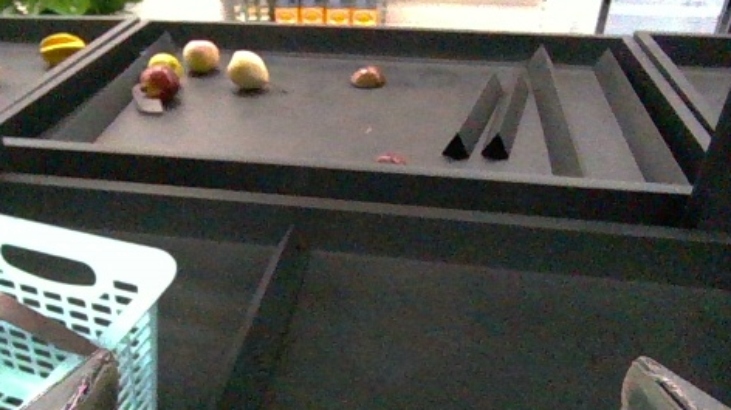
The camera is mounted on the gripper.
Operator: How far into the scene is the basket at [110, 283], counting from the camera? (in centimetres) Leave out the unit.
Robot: 49.6
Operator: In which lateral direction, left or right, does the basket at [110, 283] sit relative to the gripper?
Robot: left
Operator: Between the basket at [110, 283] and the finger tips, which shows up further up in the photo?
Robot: the basket at [110, 283]
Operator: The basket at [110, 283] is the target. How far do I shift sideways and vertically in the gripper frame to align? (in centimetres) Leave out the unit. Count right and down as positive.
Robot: -17.7, 21.1
